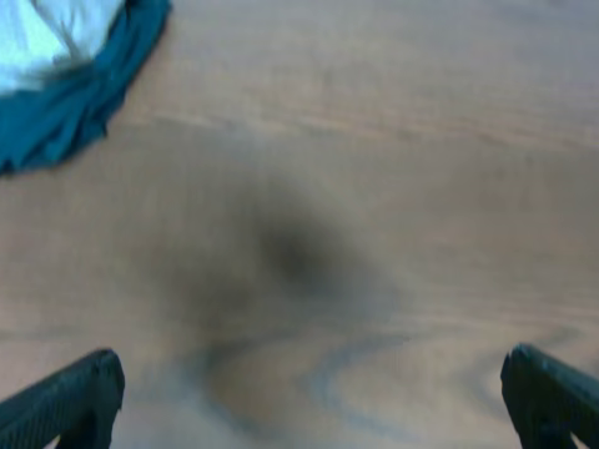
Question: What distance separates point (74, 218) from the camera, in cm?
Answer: Approx. 31.2 cm.

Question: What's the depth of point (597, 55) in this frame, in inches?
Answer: Approx. 18.1 in.

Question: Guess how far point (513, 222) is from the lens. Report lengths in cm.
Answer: Approx. 34.3 cm.

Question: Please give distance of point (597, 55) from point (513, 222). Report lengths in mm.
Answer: Approx. 284 mm.

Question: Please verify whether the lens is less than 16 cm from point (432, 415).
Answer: No.

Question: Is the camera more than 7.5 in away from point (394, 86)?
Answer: Yes.

